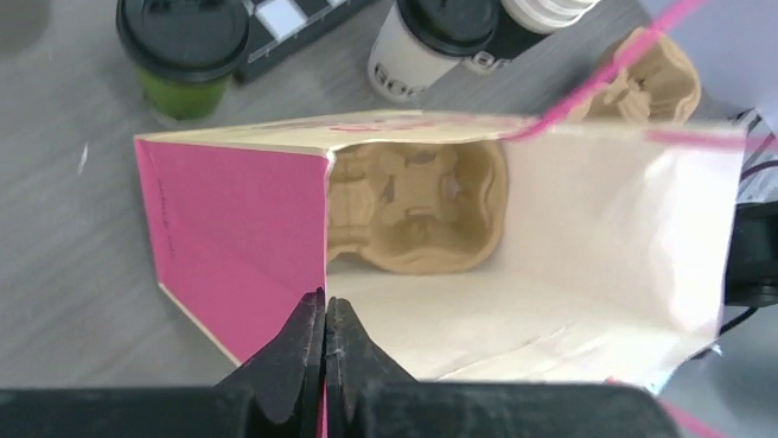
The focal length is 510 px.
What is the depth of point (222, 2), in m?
0.348
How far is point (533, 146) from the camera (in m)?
0.304
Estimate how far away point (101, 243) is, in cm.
40.2
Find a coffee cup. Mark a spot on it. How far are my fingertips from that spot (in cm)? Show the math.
Where the fingertips would meet: at (323, 304), depth ≈ 14.9 cm
Coffee cup: at (438, 25), depth ≈ 39.5 cm
Ahead = object depth - fingertip depth = 39.5 - 14.9 = 24.6 cm
Right of the fingertips ≈ 8.5 cm
Down from the fingertips ≈ -18.6 cm
Total distance = √(ahead² + right² + down²) = √(24.6² + 8.5² + (-18.6)²) = 32.0 cm
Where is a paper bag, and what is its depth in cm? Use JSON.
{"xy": [603, 281], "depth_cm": 28.0}
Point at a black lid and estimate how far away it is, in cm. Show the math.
Pixel: (179, 11)
Edges: (118, 14), (248, 28)
Apparent size = √((248 - 118)² + (28 - 14)²) = 131 px
Actual size ≈ 8.4 cm
Distance from the camera = focal length × actual size / apparent size = 510 × 8.4 / 131 = 32.7 cm
